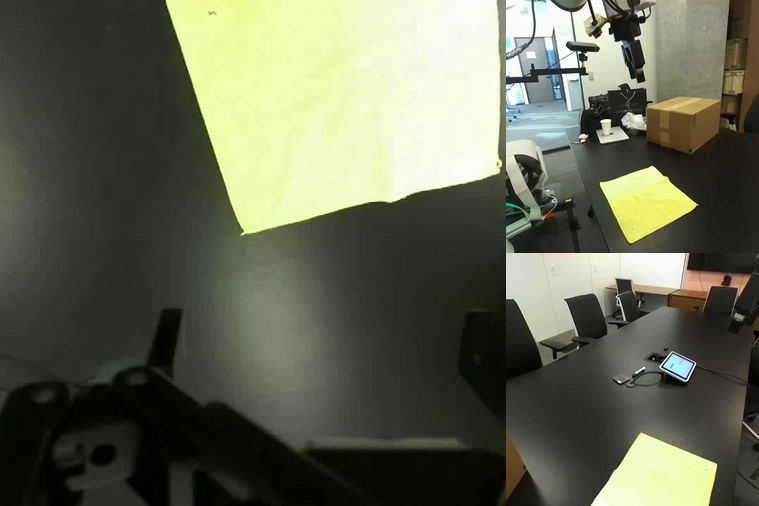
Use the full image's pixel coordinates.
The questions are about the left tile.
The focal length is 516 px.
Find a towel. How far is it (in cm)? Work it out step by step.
Pixel: (353, 104)
Endpoints: (202, 117), (500, 112)
Apparent size = √((500 - 202)² + (117 - 112)²) = 298 px
True size ≈ 37.5 cm
Distance = focal length · true size / apparent size = 516 · 37.5 / 298 = 64.9 cm
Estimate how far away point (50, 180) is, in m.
0.675
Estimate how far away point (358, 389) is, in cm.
89.2
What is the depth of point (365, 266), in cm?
76.1
